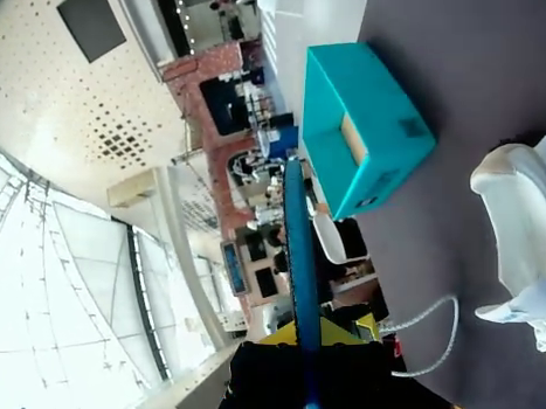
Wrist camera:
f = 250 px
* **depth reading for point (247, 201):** 6.6 metres
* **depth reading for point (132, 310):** 6.1 metres
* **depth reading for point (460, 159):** 0.3 metres
